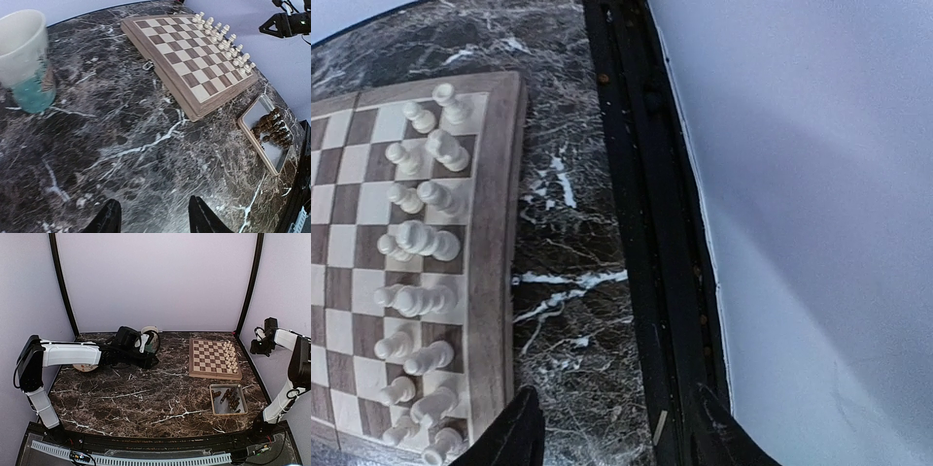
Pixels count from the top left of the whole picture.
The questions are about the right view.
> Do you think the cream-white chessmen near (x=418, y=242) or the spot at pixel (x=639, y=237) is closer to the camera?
cream-white chessmen near (x=418, y=242)
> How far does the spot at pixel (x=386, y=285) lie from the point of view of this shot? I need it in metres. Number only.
0.182
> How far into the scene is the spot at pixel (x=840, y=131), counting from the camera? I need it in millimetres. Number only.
105
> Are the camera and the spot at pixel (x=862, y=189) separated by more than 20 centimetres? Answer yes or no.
no
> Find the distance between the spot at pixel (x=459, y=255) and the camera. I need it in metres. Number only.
0.189
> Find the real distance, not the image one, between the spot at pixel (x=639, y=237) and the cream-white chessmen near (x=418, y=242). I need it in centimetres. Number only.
14.0
